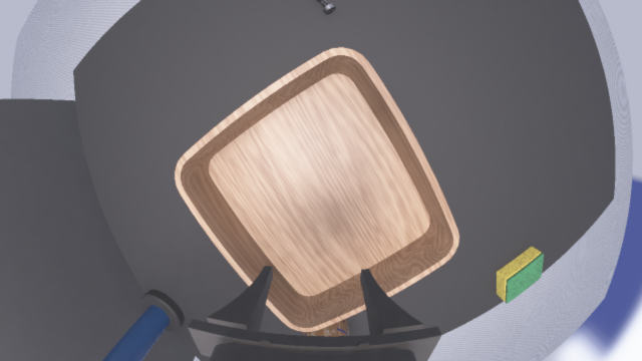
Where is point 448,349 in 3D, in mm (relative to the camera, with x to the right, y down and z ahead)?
(1164, 1539, 1482)

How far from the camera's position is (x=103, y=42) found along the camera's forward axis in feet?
0.738

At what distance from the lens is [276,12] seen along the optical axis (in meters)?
0.227

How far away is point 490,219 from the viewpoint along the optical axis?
0.272 m

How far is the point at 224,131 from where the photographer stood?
199 mm

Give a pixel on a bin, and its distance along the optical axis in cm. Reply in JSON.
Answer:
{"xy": [320, 192], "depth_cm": 26.5}

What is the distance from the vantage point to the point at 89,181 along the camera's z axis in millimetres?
351

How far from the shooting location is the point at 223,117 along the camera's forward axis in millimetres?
253

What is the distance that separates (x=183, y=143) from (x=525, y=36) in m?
0.542

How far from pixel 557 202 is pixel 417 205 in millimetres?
318

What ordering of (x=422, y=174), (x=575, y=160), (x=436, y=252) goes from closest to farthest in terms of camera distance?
(x=422, y=174), (x=436, y=252), (x=575, y=160)

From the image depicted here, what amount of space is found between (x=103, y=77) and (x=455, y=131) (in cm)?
54.6

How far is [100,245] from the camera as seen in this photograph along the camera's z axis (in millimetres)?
336

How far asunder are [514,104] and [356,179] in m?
0.264

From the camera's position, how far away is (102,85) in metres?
0.241

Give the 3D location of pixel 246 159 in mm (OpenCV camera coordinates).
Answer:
(-87, -24, 259)

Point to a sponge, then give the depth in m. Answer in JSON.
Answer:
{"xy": [519, 274], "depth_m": 0.253}

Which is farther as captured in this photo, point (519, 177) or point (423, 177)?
point (519, 177)

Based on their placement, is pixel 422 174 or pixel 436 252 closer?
pixel 422 174
